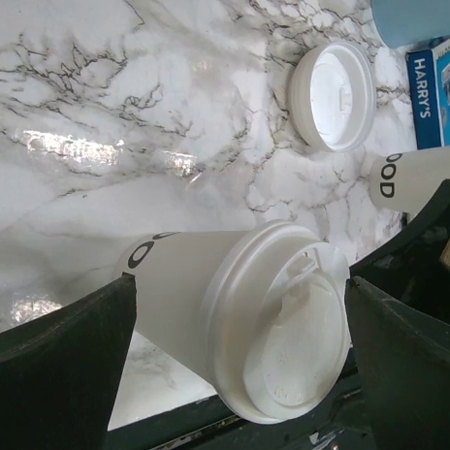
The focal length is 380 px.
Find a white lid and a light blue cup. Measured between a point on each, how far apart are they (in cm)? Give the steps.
White lid: pixel (333, 92), depth ≈ 32.9 cm
Light blue cup: pixel (405, 21), depth ≈ 40.5 cm
Gap in the image plane ≈ 14.2 cm
Depth gap = 40.5 − 32.9 = 7.6 cm
Total distance = √(gap in the image plane² + depth gap²) = √(14.2² + 7.6²) = 16.1 cm
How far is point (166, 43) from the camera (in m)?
0.237
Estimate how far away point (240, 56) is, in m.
0.282
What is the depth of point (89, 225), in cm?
21.3
